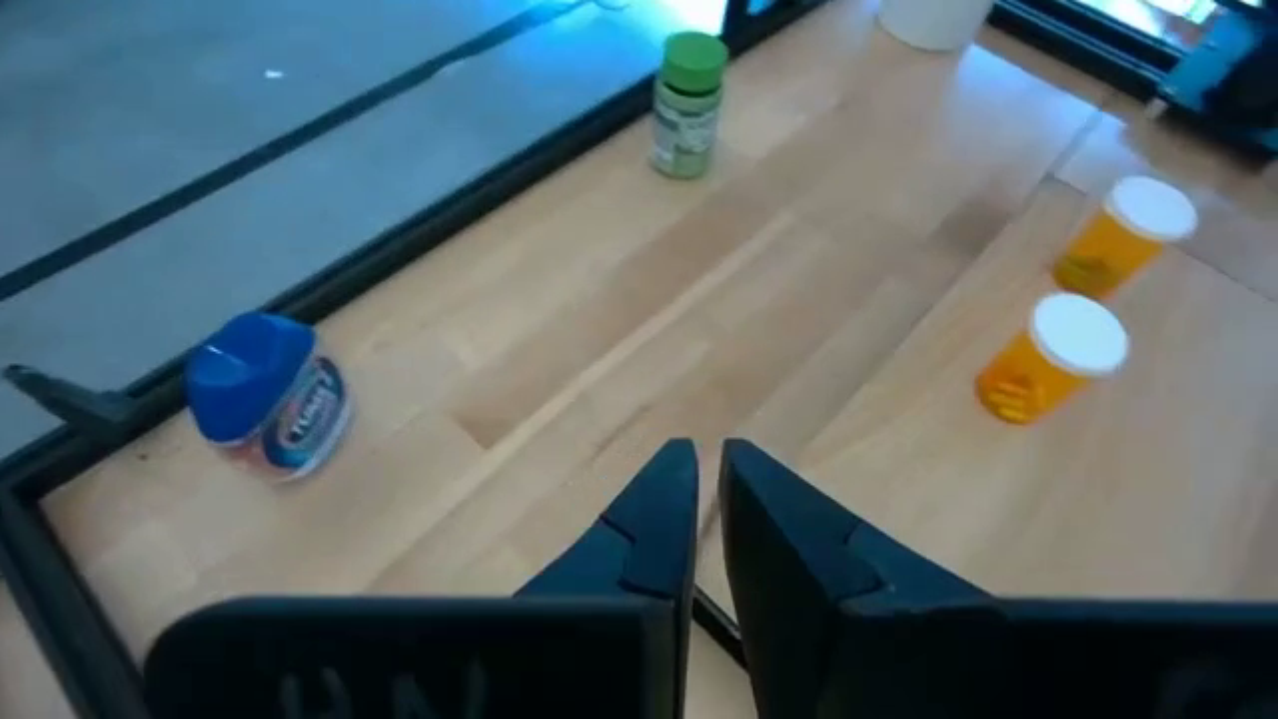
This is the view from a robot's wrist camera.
Operator: Looking at the picture, what's the actual width of the blue-capped bottle at (268,398) (m)? A rough figure will do.
Robot: 0.07 m
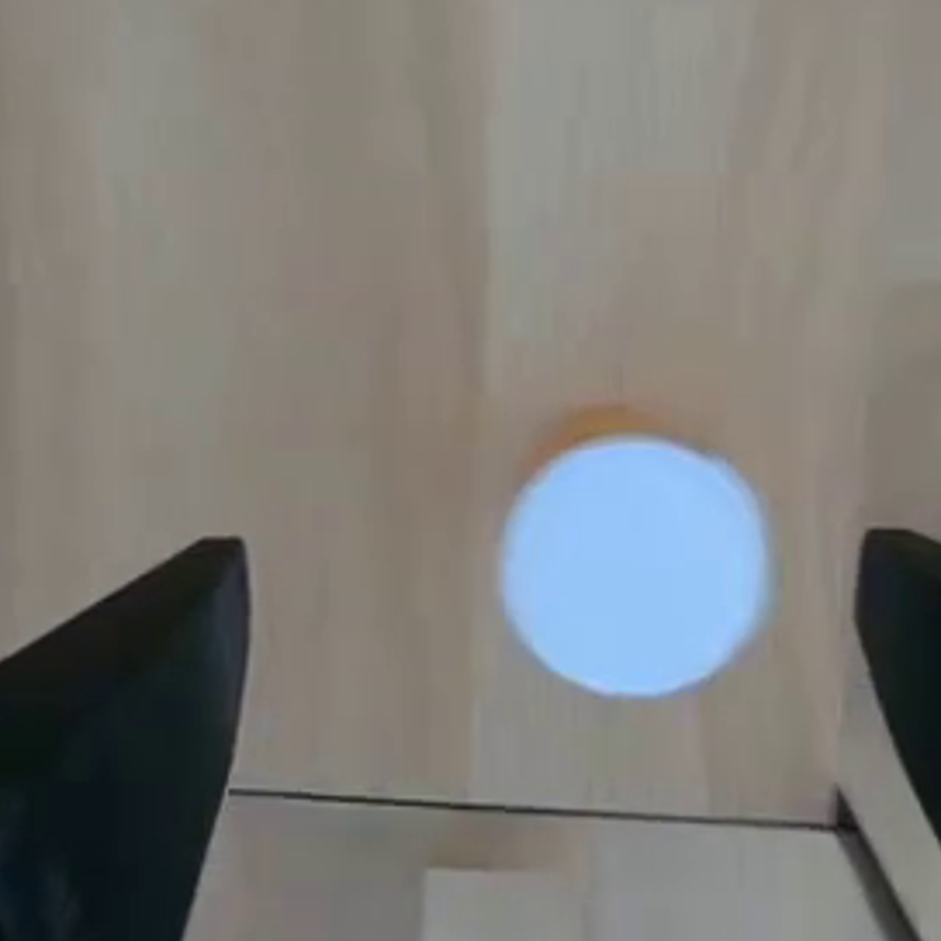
Operator: Looking at the picture, what's the actual width of the white cap at (638,558) (m)? A rough figure will do.
Robot: 0.05 m
